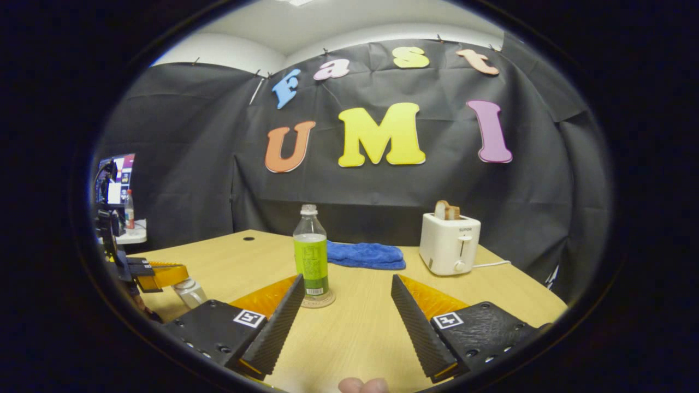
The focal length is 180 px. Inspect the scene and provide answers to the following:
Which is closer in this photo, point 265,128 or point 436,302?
point 436,302

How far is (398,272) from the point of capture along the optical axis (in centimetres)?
43.4

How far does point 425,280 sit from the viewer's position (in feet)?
1.219

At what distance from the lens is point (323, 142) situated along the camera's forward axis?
0.781 m

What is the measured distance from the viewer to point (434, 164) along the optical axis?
56.7cm

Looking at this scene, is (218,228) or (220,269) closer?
(220,269)

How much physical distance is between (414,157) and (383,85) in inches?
19.37

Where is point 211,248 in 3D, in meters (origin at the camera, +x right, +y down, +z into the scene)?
(-0.569, 0.219, 0.521)

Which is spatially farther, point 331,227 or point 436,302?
point 331,227

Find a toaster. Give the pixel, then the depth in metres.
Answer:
(449, 243), 0.352 metres

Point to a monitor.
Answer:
(116, 177)

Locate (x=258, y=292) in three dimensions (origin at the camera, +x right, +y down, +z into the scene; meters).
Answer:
(-0.065, 0.073, 0.094)

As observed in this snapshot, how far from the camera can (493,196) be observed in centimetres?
46.1

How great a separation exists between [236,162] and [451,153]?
130.0 centimetres

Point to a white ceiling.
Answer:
[306,27]

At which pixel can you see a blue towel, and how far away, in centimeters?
(363, 255), 52.9 centimeters

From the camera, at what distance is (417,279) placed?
15.04 inches

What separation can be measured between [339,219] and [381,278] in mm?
362

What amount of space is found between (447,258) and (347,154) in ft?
1.913

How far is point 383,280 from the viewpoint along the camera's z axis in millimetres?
397

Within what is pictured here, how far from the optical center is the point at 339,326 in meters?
0.225
